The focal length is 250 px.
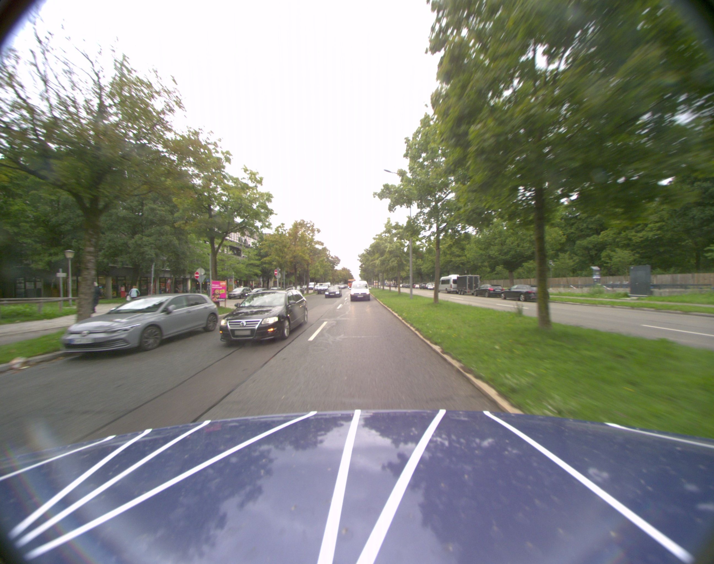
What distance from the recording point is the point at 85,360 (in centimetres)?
639

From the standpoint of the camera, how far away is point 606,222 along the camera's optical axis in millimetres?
5456

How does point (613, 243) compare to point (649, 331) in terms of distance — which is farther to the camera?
point (613, 243)

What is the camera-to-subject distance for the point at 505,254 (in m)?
33.7

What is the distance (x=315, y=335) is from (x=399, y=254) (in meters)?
16.3

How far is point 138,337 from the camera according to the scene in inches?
247

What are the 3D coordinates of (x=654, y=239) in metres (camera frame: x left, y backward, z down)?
(-36.46, -30.82, -5.56)

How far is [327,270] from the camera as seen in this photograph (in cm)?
6034

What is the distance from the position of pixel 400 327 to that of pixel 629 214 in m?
6.29

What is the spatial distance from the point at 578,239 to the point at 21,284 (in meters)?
81.8

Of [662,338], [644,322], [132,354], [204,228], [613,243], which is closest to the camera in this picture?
[132,354]

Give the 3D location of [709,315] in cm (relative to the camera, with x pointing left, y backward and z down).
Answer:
(-1563, -1117, 135)

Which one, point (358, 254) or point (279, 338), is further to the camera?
point (358, 254)

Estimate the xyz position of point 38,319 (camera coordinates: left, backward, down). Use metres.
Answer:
(14.05, -11.02, 1.51)

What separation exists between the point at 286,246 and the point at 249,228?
1315cm

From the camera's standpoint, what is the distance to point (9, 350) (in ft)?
20.5

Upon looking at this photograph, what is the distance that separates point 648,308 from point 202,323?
21.8 meters

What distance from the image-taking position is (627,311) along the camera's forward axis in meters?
13.3

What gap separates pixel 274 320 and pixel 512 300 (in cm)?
2191

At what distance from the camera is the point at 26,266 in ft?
83.8

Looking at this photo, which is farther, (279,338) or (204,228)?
(204,228)

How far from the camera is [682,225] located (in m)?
26.7

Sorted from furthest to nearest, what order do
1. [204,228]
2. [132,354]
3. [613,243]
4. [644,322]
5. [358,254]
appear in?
[358,254] → [613,243] → [204,228] → [644,322] → [132,354]
